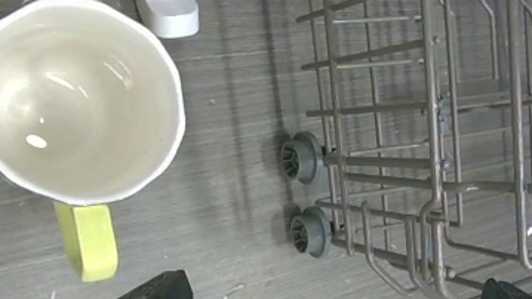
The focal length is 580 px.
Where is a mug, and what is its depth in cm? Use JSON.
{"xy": [73, 99], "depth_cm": 31.6}
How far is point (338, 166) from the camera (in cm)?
42.6
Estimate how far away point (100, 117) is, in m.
0.31
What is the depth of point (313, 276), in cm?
43.0
